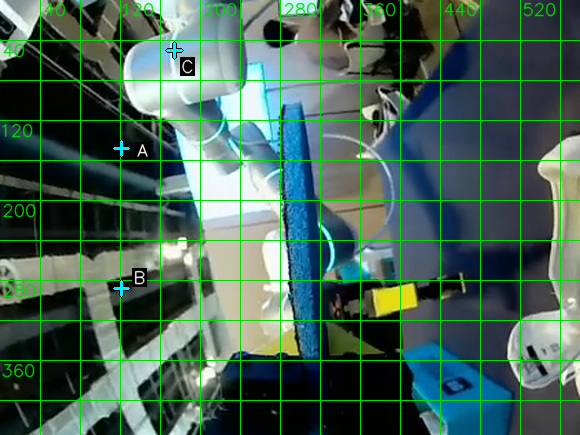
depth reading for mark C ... 0.33 m
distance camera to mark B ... 4.55 m
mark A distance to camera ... 5.13 m
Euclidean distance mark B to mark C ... 5.37 m
